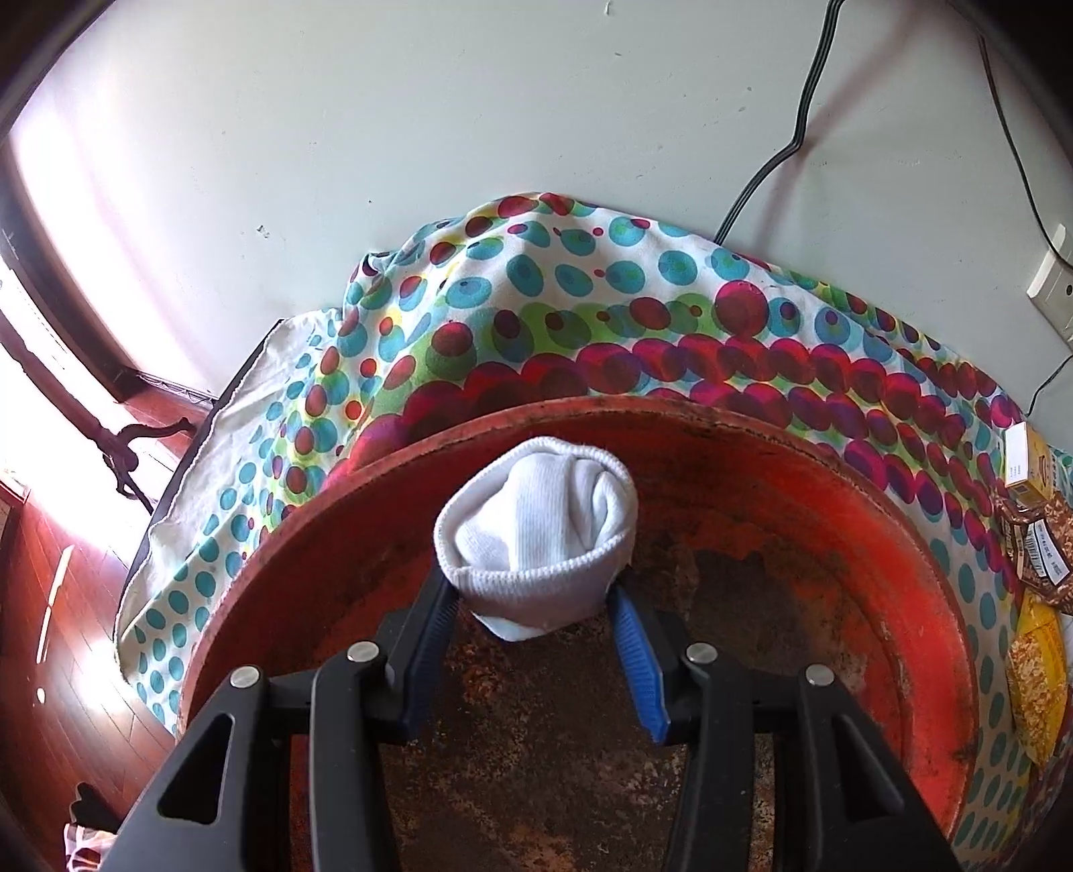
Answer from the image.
The sock: how wide in centimeters? Just the number. 5.4
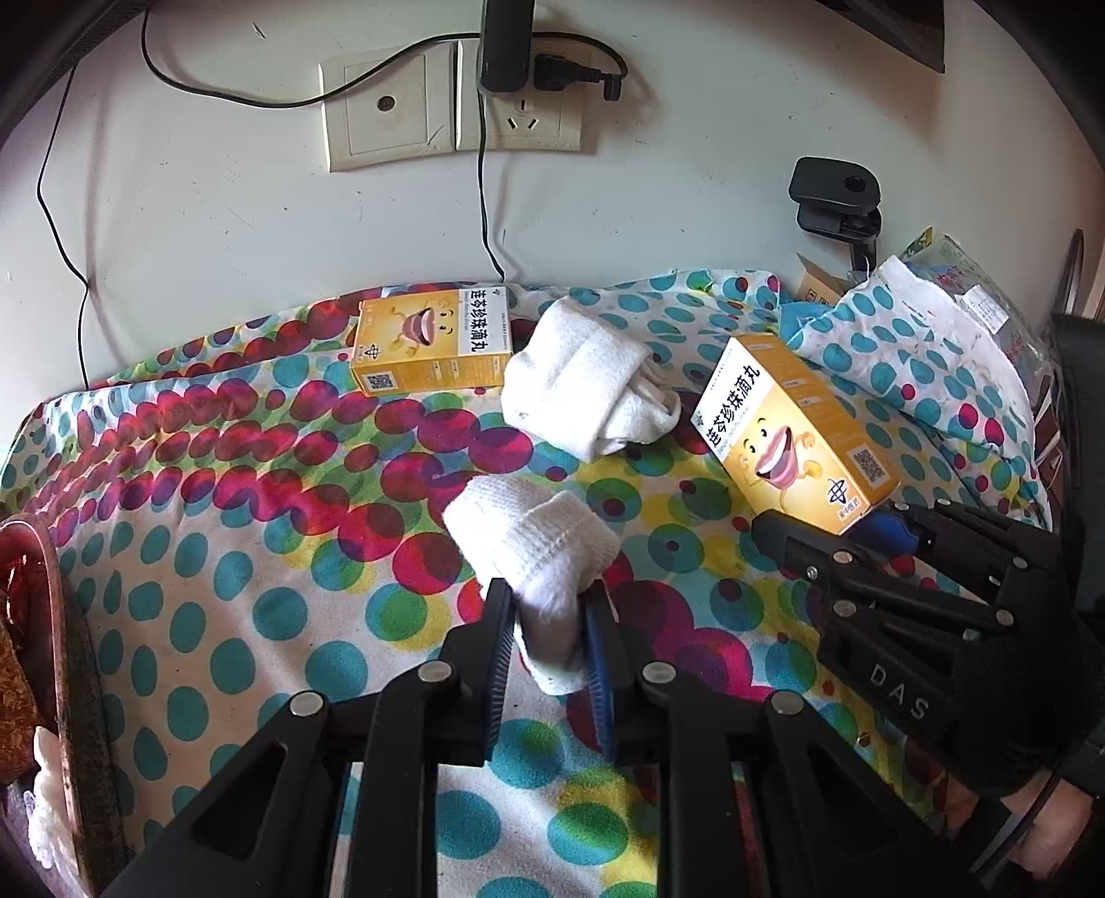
The bigger rolled sock near (x=588, y=387): how wide in centimeters? Just the number. 7.1
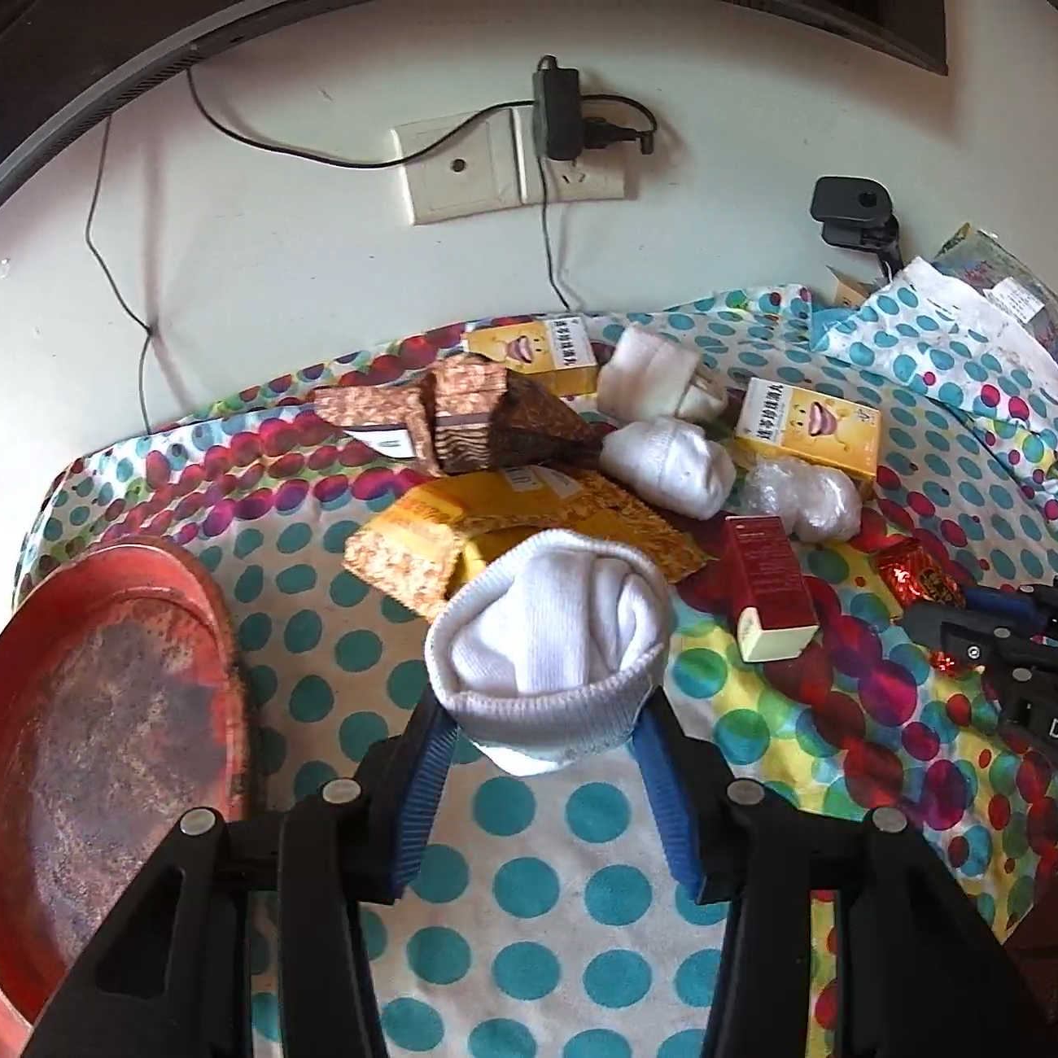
The rolled white sock: how wide in centimeters? Just the number. 5.6
